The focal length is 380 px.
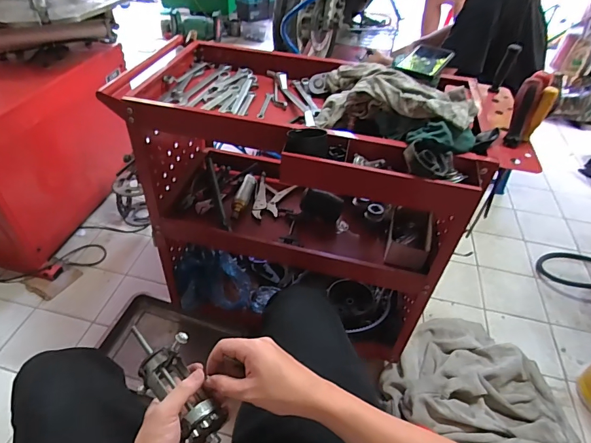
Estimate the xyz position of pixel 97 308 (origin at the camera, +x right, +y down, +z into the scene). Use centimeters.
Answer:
(-60.8, 26.8, 112.7)

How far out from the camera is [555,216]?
5.093ft

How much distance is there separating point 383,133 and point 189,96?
405 millimetres

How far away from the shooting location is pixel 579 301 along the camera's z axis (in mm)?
1270

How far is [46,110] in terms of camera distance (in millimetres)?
1242

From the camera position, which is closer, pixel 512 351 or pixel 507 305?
pixel 512 351

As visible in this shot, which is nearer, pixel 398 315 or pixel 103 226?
pixel 398 315

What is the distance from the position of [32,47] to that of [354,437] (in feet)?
4.621

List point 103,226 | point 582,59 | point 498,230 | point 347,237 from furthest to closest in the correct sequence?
point 582,59 > point 498,230 > point 103,226 > point 347,237

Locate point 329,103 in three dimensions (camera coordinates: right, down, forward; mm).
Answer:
(63, -225, 763)

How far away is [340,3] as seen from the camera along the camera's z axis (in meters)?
1.468

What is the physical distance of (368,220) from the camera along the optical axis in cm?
99.9

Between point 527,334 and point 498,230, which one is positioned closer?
point 527,334

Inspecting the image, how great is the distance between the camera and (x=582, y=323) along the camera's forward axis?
1204mm

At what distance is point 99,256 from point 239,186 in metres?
0.617

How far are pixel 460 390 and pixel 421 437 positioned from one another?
65.2 cm

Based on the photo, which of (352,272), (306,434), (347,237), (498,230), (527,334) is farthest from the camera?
(498,230)

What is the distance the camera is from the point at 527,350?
115.8cm

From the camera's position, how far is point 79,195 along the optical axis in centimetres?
141.7

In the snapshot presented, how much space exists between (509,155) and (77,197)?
139.6 cm

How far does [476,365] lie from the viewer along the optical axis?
1.051 m

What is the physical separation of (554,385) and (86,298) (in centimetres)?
137.3

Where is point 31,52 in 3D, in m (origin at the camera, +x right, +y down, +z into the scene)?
(-0.860, -0.550, 1.225)
